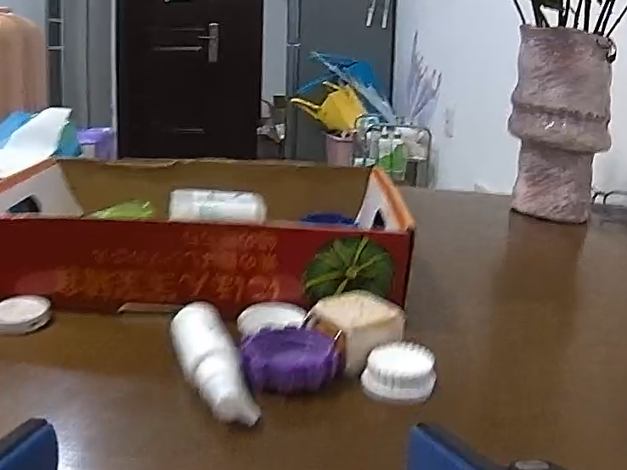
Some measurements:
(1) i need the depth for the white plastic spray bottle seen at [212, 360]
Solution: It's 32.7 centimetres away.
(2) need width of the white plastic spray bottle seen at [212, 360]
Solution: Close to 3.0 centimetres.
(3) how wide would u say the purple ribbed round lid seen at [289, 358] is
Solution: Best guess: 5.6 centimetres.
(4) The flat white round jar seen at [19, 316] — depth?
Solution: 40.9 centimetres.
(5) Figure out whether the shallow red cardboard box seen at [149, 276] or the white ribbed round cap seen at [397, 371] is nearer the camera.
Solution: The white ribbed round cap, by the look of it.
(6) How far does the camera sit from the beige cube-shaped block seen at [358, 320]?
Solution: Roughly 35.9 centimetres from the viewpoint.
